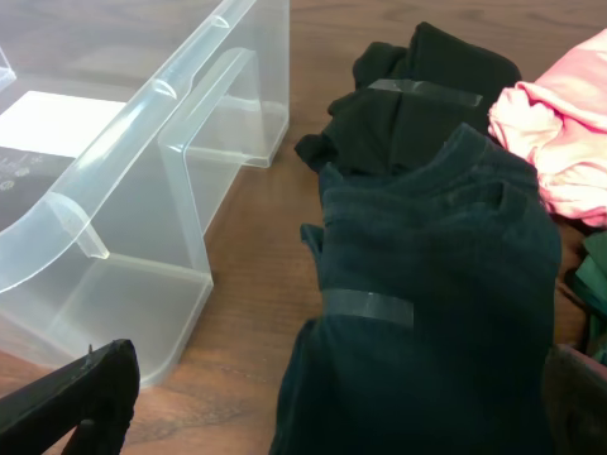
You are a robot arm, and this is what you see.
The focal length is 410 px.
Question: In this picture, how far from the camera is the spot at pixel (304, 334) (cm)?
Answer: 20.7 centimetres

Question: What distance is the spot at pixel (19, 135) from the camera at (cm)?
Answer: 35.3 centimetres

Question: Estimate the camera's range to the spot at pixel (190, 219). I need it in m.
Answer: 0.205 metres

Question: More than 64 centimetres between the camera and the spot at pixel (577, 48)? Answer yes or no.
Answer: no

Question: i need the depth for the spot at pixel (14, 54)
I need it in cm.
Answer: 44.3 centimetres

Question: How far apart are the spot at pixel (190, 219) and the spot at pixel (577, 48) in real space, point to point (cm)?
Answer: 34.6 centimetres

